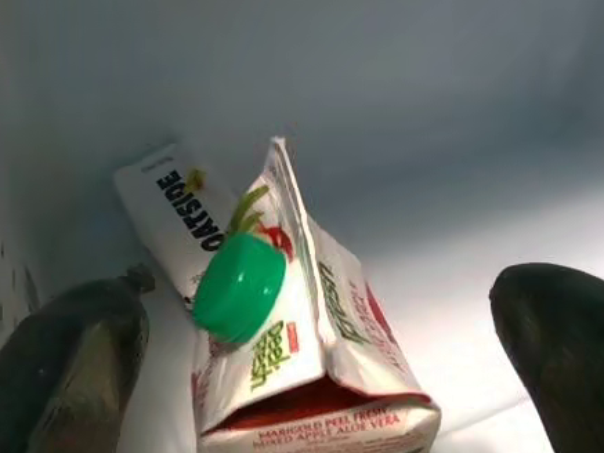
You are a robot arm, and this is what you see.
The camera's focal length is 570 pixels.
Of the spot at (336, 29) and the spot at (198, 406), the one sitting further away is the spot at (336, 29).
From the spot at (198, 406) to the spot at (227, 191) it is 129 millimeters.
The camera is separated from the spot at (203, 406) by 146 millimeters.
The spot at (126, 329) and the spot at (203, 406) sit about 69 millimeters from each other.
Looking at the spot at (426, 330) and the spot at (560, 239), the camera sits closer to the spot at (426, 330).
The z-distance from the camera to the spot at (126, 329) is 84 millimeters.
